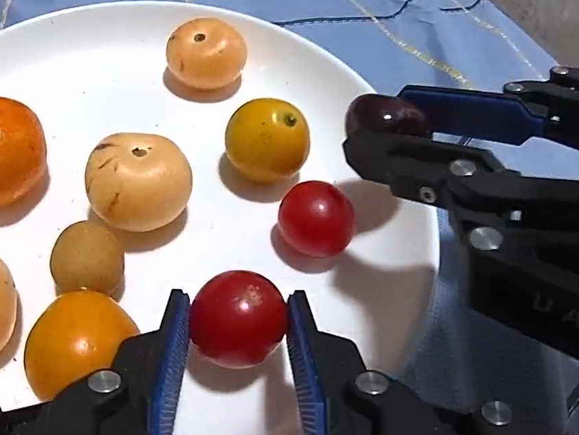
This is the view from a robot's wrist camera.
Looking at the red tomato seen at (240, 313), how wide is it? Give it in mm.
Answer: Looks like 28 millimetres.
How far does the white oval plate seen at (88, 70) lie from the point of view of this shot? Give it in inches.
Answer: Around 8.8 inches.
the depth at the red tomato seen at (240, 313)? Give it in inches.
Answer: I'd say 4.3 inches.
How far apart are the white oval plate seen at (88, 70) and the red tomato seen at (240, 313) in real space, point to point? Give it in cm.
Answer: Approximately 17.7 centimetres.
